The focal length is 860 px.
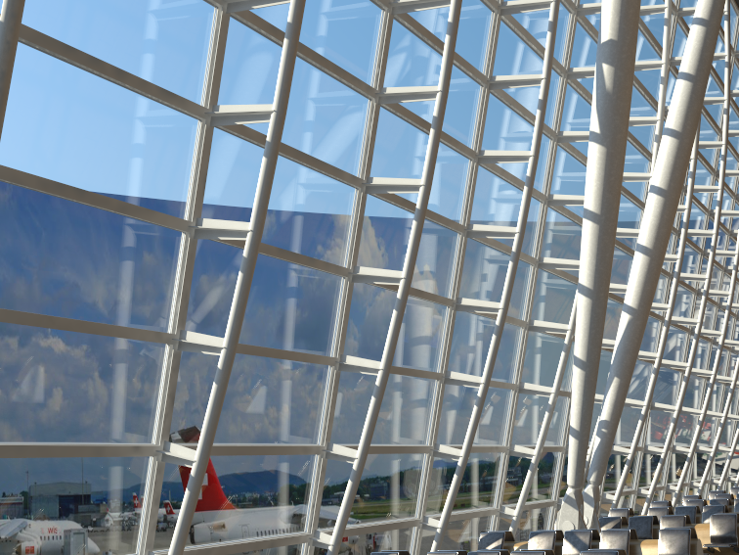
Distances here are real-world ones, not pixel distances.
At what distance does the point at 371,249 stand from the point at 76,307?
4.52m

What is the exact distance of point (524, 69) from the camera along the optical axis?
14.5 metres

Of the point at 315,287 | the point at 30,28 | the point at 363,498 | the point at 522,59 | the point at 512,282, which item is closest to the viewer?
the point at 30,28

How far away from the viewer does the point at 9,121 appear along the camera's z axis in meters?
7.11

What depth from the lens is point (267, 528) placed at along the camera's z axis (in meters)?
9.95

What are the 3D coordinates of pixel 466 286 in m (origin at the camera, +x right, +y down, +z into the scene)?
(1.51, 0.14, 13.45)

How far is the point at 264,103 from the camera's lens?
9502mm

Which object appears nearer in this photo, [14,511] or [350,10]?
[14,511]

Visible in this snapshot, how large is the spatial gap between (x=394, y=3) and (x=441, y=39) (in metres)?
1.42

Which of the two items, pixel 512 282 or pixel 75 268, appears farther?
pixel 512 282

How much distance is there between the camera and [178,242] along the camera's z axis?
8.61 m

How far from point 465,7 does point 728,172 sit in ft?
47.1

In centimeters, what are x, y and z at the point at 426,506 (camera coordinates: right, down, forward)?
(87, 347, 1281)

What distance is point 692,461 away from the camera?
26.0 metres

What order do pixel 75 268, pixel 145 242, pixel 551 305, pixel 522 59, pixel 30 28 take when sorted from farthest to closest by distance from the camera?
pixel 551 305
pixel 522 59
pixel 145 242
pixel 75 268
pixel 30 28

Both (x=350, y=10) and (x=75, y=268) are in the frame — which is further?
(x=350, y=10)

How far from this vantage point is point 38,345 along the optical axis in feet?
24.2

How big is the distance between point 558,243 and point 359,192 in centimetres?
639

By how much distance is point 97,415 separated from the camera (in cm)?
790

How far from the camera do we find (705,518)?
1642cm

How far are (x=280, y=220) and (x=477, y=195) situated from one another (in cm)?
459

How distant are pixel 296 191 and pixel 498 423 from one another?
6.63 metres

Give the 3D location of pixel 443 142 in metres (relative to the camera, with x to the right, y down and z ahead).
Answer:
(1.05, -1.89, 12.55)
